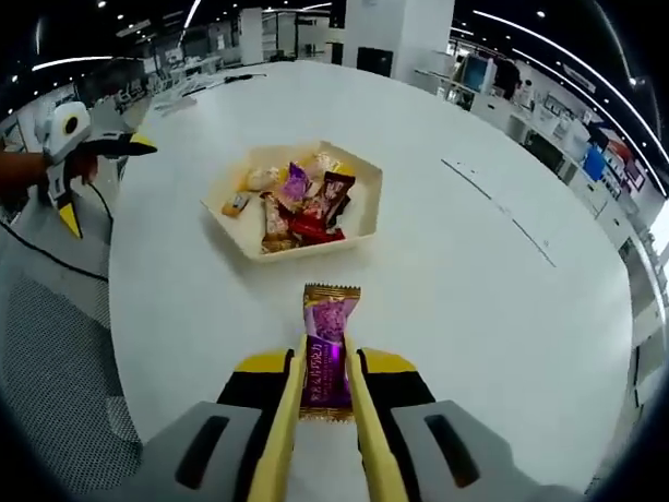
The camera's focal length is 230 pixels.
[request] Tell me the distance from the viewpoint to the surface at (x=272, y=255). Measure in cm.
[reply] approx. 19.5 cm
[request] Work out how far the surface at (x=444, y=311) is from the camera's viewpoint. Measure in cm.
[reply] approx. 20.8 cm
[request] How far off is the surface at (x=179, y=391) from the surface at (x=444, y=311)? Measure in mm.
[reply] approx. 262 mm
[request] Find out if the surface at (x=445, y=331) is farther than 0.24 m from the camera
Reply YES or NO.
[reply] NO
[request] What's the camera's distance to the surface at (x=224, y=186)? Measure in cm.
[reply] approx. 25.9 cm
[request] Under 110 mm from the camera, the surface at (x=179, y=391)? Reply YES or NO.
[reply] NO
